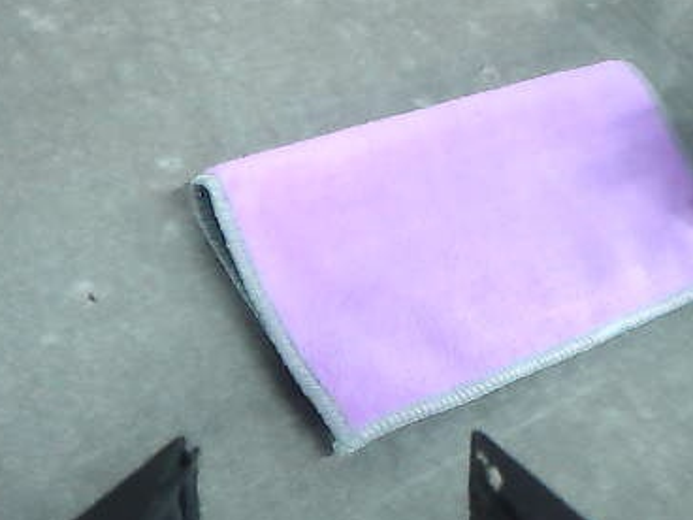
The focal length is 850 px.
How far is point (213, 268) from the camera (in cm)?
33.2
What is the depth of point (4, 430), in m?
0.280
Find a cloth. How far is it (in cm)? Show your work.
Pixel: (428, 255)
Opposite edges: (418, 112), (533, 372)
Size in pixels = √((533 - 418)² + (372 - 112)²) = 284 px
Actual size ≈ 12.7 cm
Depth = focal length × actual size / size in pixels = 850 × 12.7 / 284 = 38.0 cm
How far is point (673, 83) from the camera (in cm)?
46.5
